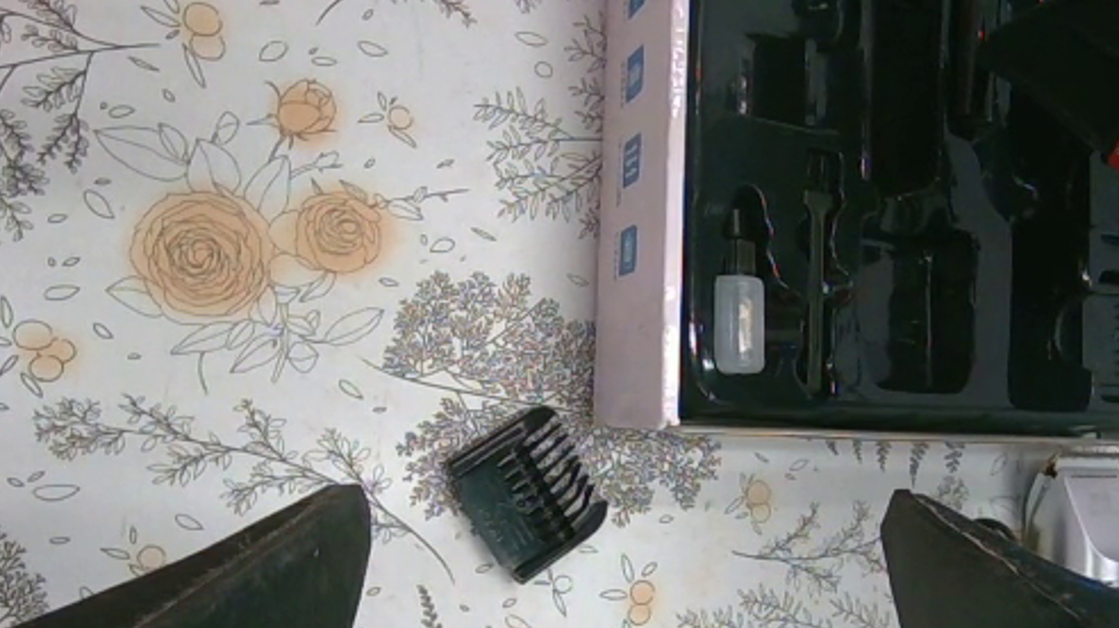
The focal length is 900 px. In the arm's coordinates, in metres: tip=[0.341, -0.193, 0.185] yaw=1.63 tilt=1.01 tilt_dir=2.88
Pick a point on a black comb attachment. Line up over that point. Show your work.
Black comb attachment: at (524, 488)
Going straight down, the gripper lands at: (410, 481)
Gap right in the picture ≈ 0.036 m
Gap up in the picture ≈ -0.002 m
Picture right, in the arm's axes = (cos(yaw), sin(yaw)) = (cos(1.63), sin(1.63)) = (-0.059, 0.998)
Picture up, in the arm's axes = (-sin(yaw), cos(yaw)) = (-0.998, -0.059)
Move = gap right × picture right + gap up × picture up = 0.036 × (-0.059, 0.998) + (-0.002) × (-0.998, -0.059) = (0.000, 0.036) m
New position = tip + move = (0.341, -0.193) + (0.000, 0.036) = (0.341, -0.157) m
Length of the move = √(0.000² + 0.036²) = 0.036 m
Already lined up (within 0.02 m)? 0.036 ≥ 0.02, so no
